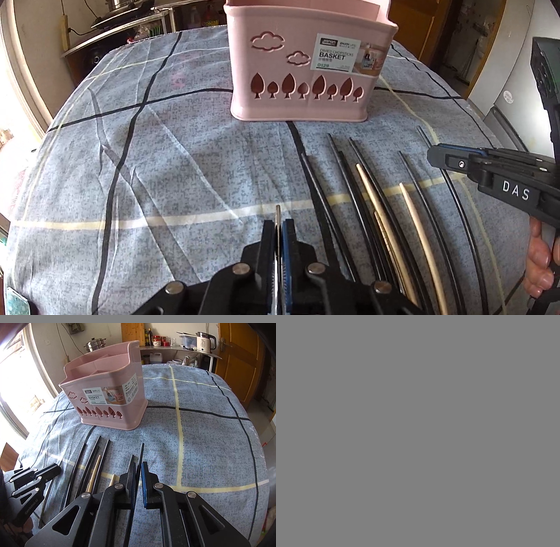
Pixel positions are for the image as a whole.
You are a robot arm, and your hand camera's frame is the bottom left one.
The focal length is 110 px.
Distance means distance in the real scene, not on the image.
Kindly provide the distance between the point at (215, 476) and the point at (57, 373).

1610 mm.

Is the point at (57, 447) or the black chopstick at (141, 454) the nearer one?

The black chopstick at (141, 454).

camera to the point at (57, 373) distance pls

855 mm.

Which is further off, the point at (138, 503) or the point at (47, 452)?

The point at (47, 452).

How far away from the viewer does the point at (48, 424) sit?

262 mm.

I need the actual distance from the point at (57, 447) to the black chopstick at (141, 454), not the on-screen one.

197 mm.

